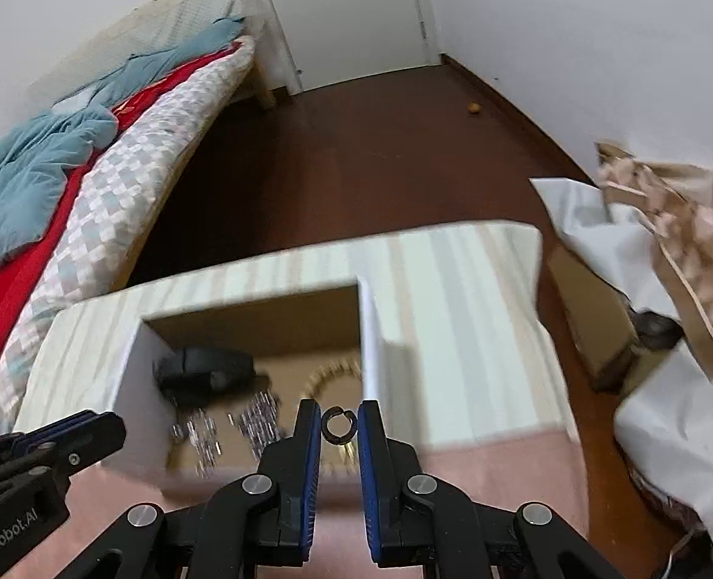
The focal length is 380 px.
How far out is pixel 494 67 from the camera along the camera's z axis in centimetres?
129.0

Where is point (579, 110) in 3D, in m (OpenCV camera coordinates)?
(0.622, -0.508, 0.824)

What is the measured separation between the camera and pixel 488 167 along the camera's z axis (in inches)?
44.51

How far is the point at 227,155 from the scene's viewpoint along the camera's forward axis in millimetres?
1599

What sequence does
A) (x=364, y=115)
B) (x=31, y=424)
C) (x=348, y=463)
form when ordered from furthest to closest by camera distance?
(x=364, y=115), (x=31, y=424), (x=348, y=463)

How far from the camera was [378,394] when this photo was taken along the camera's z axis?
0.177 meters

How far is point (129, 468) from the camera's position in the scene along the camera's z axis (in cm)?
19.6

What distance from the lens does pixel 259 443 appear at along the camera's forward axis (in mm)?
237

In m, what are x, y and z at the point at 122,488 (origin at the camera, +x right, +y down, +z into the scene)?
(-0.188, 0.158, 0.228)

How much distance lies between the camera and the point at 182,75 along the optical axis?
1119 mm

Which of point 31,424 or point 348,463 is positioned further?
point 31,424

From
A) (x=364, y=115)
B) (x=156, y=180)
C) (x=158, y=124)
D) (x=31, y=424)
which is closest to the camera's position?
(x=31, y=424)

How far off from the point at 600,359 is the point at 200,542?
0.660 metres

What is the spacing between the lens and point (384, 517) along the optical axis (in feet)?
0.211

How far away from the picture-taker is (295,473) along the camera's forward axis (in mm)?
76

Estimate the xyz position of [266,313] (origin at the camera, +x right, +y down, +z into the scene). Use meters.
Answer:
(-0.060, 0.016, 0.246)

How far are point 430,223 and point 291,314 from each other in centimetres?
81.4

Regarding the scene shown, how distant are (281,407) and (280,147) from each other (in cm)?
147.4

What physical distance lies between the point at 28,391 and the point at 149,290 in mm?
218

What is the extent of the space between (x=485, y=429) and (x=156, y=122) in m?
0.973

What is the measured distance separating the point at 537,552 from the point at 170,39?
2.234 metres

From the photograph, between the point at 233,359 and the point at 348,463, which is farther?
the point at 233,359

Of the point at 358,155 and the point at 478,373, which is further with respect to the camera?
the point at 358,155
